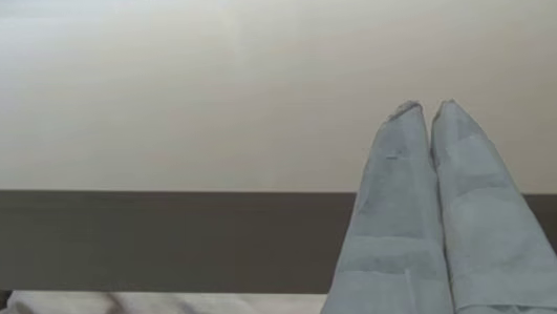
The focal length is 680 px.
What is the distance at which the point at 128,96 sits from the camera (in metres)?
0.495

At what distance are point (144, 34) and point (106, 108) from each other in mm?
101

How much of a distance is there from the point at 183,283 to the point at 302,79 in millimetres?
162

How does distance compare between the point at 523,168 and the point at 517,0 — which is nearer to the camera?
the point at 523,168

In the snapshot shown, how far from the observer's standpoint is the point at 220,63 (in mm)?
517

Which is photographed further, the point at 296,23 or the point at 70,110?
the point at 296,23

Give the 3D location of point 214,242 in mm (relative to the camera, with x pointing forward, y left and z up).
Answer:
(433, 38, -53)

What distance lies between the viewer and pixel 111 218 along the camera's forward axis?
16.98 inches

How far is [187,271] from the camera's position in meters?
0.456

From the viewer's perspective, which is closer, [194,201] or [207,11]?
[194,201]

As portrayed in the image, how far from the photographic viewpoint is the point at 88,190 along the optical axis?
0.420 m

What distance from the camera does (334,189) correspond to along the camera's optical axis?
15.60 inches

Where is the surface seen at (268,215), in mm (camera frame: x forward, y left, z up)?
(413, 5, -35)

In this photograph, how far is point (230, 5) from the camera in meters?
0.588

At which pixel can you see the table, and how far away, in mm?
(222,93), 484 mm

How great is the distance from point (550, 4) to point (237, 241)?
0.325 meters

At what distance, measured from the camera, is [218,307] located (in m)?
0.742

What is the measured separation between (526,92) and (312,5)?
0.204m
